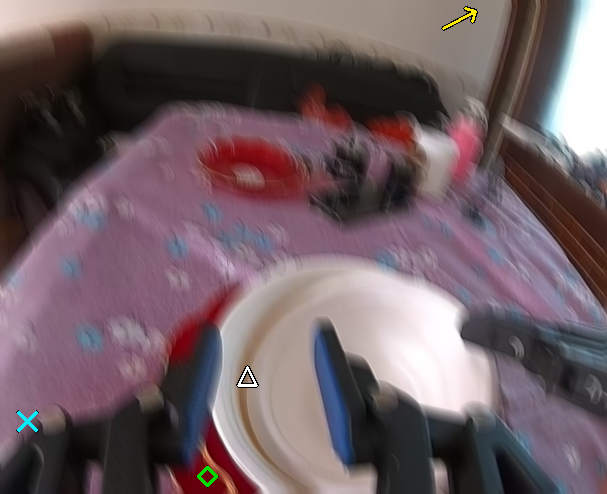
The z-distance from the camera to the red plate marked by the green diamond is 14 centimeters.
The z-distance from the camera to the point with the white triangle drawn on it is 15 centimeters.
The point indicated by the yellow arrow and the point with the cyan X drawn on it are 235 centimeters apart.
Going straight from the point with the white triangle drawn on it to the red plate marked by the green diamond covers 6 centimeters.
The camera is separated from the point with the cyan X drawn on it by 14 centimeters.
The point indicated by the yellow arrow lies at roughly 143 centimeters from the camera.
